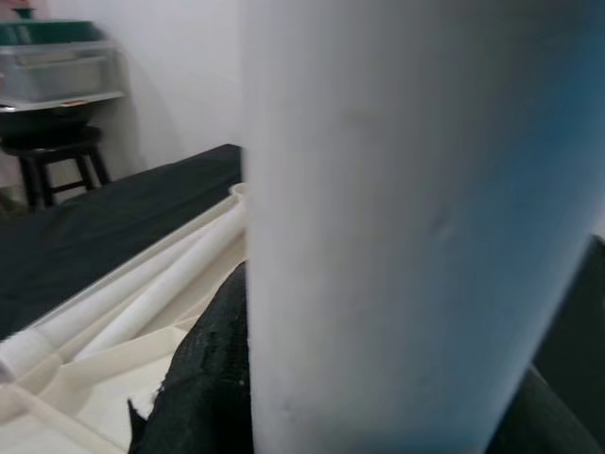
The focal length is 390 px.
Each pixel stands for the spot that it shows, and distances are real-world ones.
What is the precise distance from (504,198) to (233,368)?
0.155 feet

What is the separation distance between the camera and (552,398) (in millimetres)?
67

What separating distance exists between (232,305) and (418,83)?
0.161 ft

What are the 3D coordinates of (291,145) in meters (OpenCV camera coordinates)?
(-0.002, -0.011, 0.052)

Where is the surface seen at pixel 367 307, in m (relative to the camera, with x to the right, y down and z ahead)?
(0.008, 0.012, 0.054)

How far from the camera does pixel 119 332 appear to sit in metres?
0.369

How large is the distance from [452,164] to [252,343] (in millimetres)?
41

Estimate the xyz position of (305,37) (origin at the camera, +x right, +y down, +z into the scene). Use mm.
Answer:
(0, -23, 47)

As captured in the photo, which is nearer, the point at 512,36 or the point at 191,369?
the point at 512,36

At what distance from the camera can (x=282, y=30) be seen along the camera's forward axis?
4.9cm

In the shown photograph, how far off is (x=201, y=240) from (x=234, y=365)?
0.462 meters

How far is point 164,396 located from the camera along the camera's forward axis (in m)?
0.060

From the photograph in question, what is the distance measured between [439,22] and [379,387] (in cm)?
4.9

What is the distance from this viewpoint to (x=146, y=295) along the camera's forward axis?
412mm

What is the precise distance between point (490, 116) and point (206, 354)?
0.054 metres

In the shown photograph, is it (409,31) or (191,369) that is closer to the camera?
(409,31)

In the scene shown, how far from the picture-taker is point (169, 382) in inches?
2.45

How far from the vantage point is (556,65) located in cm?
4.2

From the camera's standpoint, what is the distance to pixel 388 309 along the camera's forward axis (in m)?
0.053

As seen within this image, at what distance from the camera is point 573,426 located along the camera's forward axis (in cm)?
6.3
